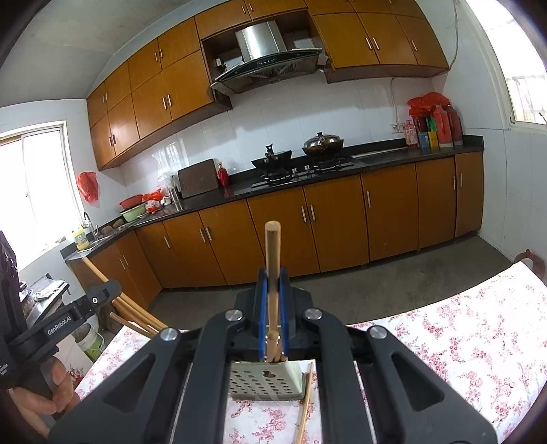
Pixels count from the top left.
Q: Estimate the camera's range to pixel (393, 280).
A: 47.6 inches
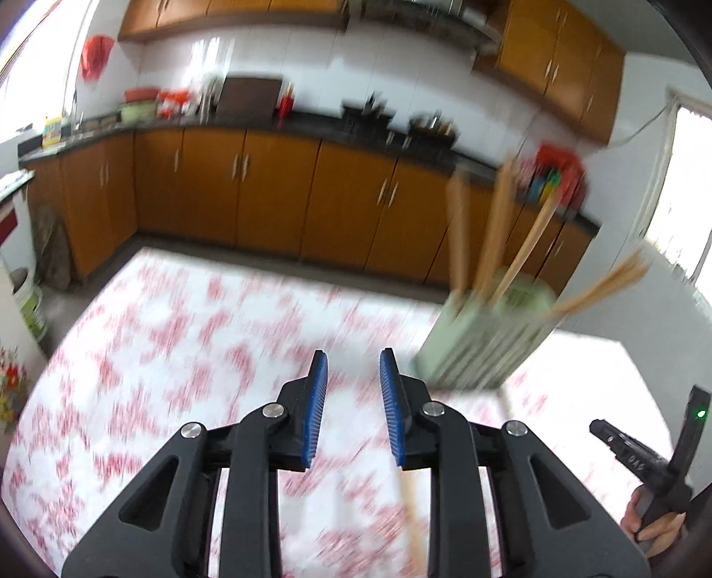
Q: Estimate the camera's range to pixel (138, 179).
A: 45.0 inches
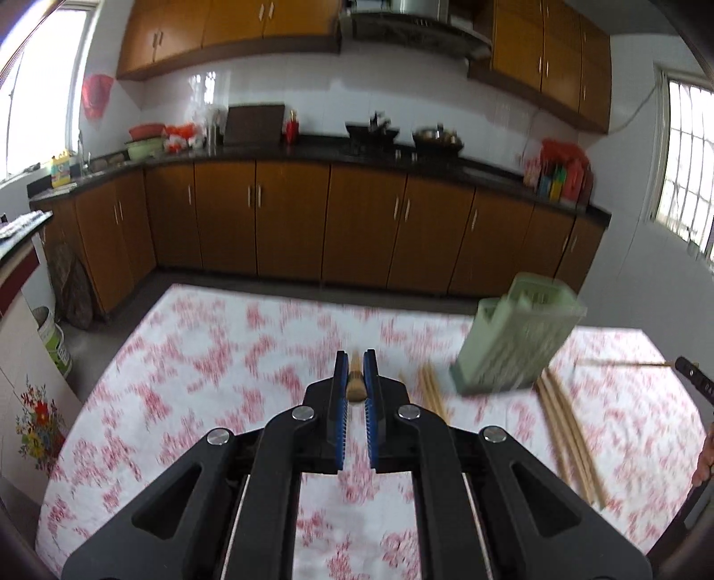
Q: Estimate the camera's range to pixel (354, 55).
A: 51.3 inches
